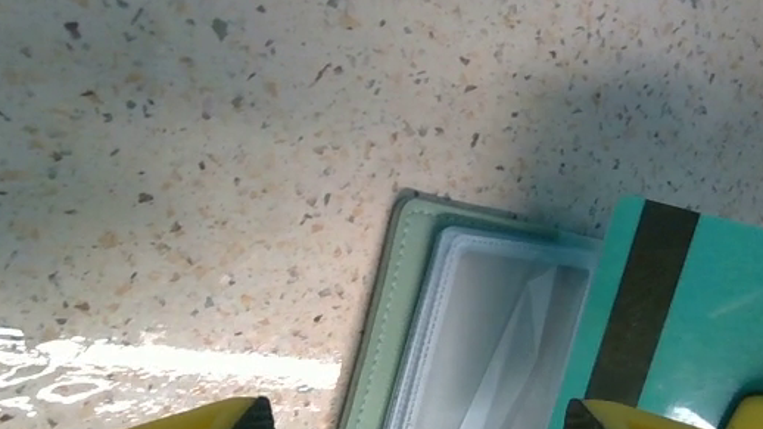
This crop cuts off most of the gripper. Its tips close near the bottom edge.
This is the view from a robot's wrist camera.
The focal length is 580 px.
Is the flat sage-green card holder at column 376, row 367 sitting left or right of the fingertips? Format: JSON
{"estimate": "left"}
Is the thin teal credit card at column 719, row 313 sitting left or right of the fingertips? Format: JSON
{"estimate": "right"}
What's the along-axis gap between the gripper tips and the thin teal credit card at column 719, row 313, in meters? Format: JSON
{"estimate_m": 0.040}
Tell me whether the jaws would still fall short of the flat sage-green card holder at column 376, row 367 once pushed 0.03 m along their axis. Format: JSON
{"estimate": true}
